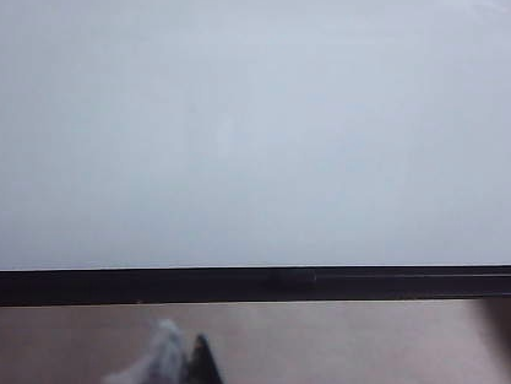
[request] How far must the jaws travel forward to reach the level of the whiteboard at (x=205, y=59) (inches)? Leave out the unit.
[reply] 12
